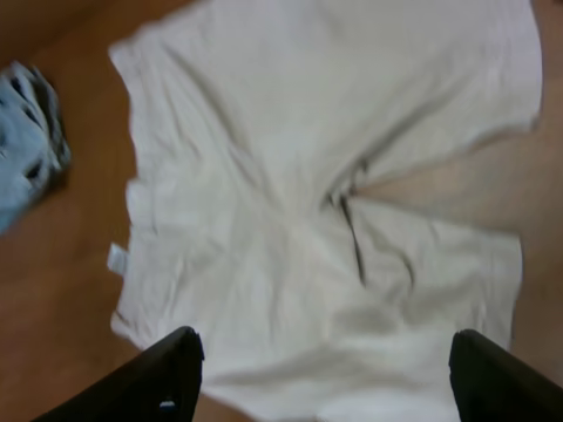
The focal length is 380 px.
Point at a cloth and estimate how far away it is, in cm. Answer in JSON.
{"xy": [12, 152], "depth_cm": 62.1}
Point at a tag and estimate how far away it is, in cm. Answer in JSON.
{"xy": [119, 253], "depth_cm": 57.9}
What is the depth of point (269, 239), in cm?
47.8
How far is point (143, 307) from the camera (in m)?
0.56
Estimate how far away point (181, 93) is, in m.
0.53
